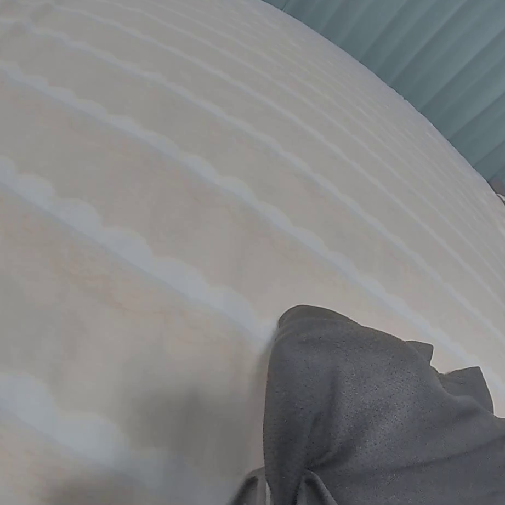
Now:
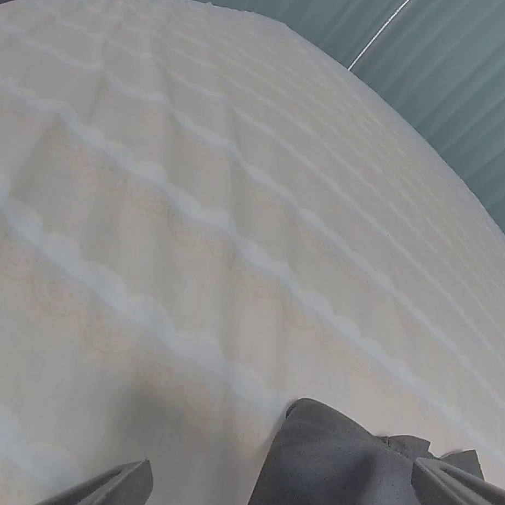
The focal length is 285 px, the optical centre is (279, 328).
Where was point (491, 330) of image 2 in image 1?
[387, 175]
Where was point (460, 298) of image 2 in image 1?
[321, 125]
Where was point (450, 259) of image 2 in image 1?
[321, 104]
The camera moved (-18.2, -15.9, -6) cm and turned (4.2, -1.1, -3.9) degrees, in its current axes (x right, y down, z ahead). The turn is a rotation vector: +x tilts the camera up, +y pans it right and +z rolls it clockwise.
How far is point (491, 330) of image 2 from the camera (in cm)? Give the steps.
Same point in image 1: (387, 175)
Lens distortion: too large to triangulate
Estimated depth ≈ 38.2 cm
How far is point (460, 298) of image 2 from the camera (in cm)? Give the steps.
Same point in image 1: (321, 125)
Lens distortion: too large to triangulate
Estimated depth ≈ 34.7 cm
